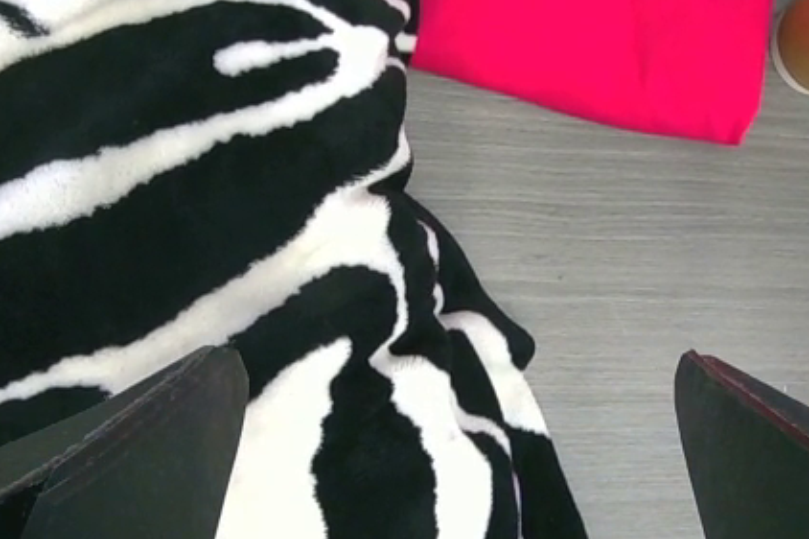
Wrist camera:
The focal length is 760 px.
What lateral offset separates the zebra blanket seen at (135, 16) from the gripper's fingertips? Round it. Left 11 centimeters
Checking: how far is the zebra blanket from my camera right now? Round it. About 24 centimeters
